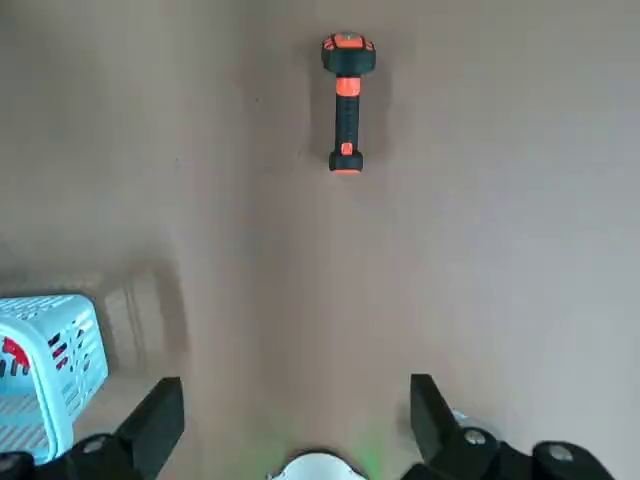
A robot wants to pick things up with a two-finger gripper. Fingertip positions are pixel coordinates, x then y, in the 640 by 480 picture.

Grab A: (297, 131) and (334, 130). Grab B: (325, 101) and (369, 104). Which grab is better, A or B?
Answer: B

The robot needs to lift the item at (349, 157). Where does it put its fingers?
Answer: [[328, 105], [365, 105]]

